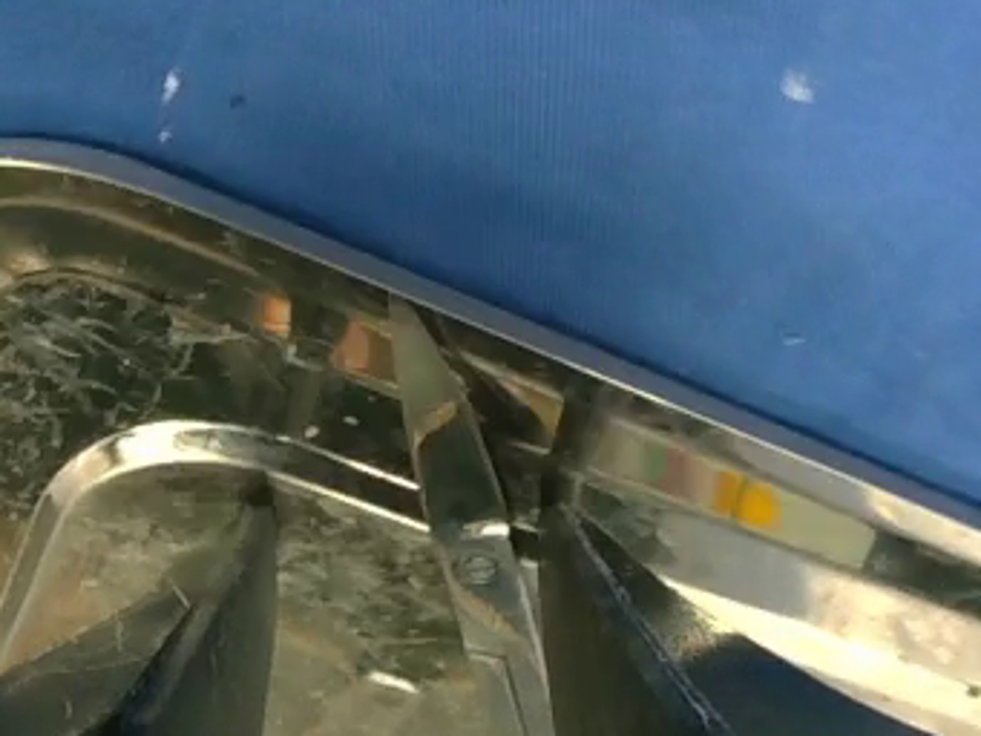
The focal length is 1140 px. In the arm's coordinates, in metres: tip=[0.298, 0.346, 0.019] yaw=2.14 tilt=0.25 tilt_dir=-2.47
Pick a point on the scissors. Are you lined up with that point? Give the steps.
Scissors: at (458, 481)
Going straight down, the gripper lands at: (403, 533)
Gap right in the image ≈ 0.007 m
Gap up in the image ≈ 0.015 m
Image right, in the arm's axes = (cos(yaw), sin(yaw)) = (cos(2.14), sin(2.14)) = (-0.539, 0.842)
Image up, in the arm's axes = (-sin(yaw), cos(yaw)) = (-0.842, -0.539)
Move = gap right * image right + gap up * image up = 0.007 * (-0.539, 0.842) + 0.015 * (-0.842, -0.539) = (-0.016, -0.002) m
New position = tip + move = (0.298, 0.346) + (-0.016, -0.002) = (0.282, 0.344) m
Length of the move = sqrt((-0.016)^2 + (-0.002)^2) = 0.016 m
Lined up (within 0.02 m)? 0.016 < 0.02, so yes
